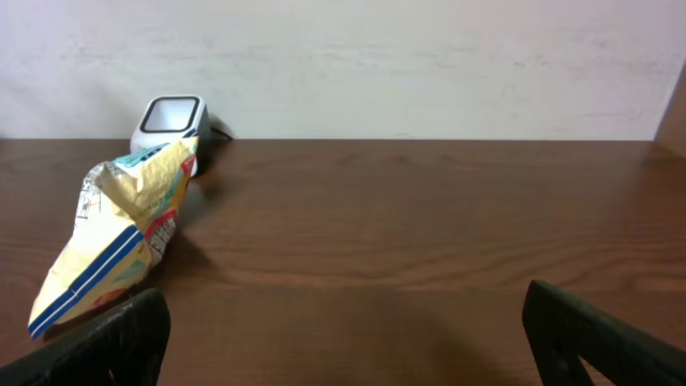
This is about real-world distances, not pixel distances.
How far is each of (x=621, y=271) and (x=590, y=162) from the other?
0.856ft

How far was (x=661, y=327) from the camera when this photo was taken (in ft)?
0.90

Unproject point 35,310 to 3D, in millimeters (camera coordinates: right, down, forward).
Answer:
(-227, 89, 257)

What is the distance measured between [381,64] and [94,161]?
0.48 metres

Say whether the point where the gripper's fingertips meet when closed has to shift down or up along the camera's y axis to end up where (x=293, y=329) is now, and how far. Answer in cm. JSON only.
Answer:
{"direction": "down", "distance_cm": 7.6}

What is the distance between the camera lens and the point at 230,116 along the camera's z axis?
593 mm

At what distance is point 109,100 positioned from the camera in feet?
1.91

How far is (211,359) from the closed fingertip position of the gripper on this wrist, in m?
0.21

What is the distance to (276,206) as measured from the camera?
434 mm

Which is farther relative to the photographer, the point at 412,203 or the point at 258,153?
the point at 258,153

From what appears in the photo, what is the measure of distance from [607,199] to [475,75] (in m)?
0.26

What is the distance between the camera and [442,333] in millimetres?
273

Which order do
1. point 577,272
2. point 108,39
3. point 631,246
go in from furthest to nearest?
point 108,39
point 631,246
point 577,272

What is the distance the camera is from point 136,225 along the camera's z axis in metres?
0.28

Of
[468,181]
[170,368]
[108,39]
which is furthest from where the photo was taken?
[108,39]

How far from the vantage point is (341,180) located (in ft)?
1.59

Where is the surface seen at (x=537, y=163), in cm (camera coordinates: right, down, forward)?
(30.0, -4.3, 52.5)

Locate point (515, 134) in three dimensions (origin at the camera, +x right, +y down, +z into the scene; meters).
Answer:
(0.304, -0.099, 0.600)

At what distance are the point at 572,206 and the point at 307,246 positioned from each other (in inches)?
12.94

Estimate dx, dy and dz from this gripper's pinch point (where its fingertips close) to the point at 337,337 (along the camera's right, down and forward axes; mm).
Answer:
(-2, 79, 177)

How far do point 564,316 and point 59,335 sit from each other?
0.35m

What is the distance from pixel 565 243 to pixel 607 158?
0.28m

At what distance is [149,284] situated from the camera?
0.32 metres

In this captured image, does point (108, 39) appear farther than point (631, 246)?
Yes

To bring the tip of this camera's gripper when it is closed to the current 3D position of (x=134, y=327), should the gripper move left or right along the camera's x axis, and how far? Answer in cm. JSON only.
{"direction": "left", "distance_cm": 4.7}

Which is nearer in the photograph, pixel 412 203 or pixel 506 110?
pixel 412 203

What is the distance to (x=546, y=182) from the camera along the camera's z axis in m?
0.48
